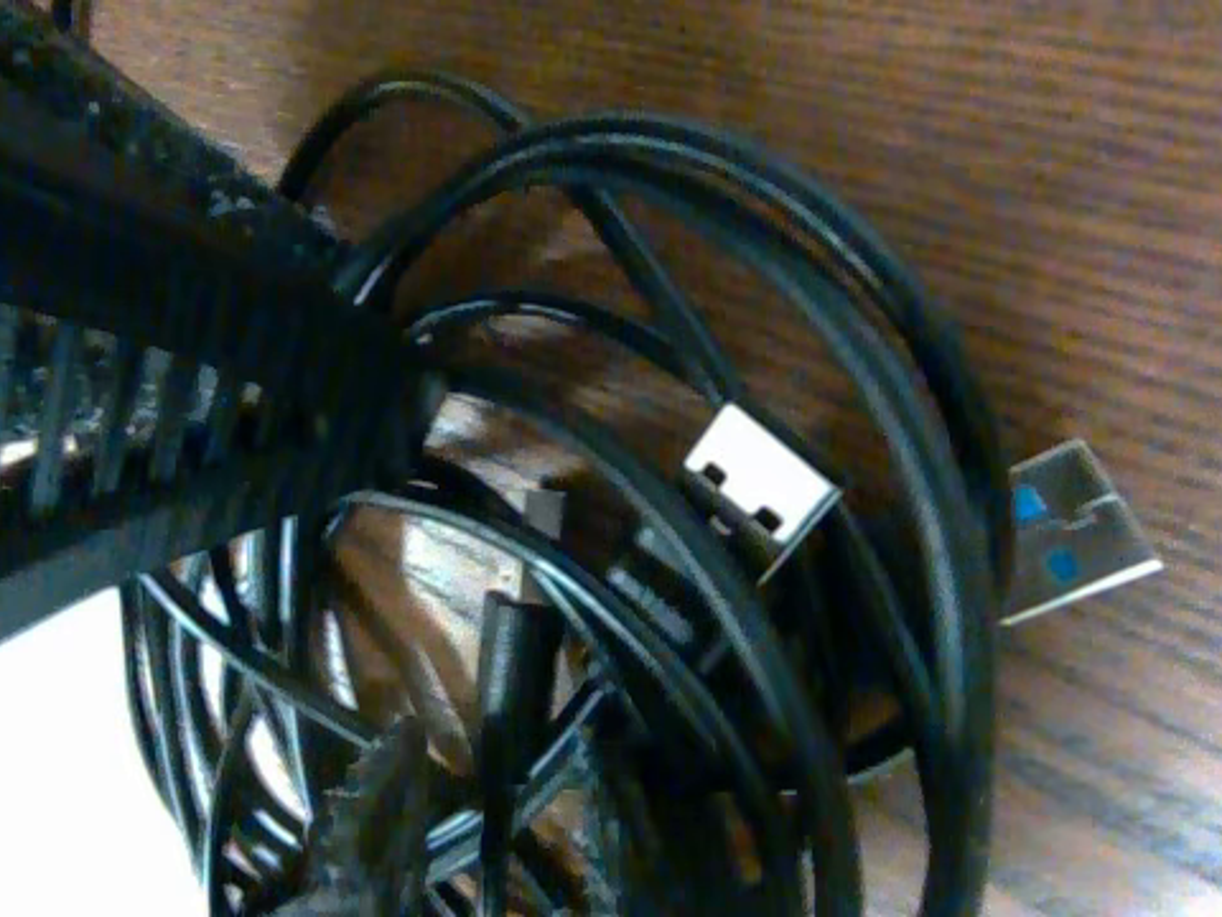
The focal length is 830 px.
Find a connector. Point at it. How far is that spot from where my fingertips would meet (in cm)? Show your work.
Where the fingertips would meet: at (512, 759), depth: about 9.5 cm
Connector: at (1085, 551), depth: about 7.5 cm
Ahead = object depth - fingertip depth = 7.5 - 9.5 = -2.0 cm
Right of the fingertips: about 5.2 cm
Down from the fingertips: about -2.6 cm
Distance = sqrt(ahead^2 + right^2 + down^2) = sqrt((-2.0)^2 + 5.2^2 + (-2.6)^2) = 6.1 cm
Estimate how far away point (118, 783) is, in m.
0.150
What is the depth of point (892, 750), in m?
0.080
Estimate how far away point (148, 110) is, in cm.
8.1
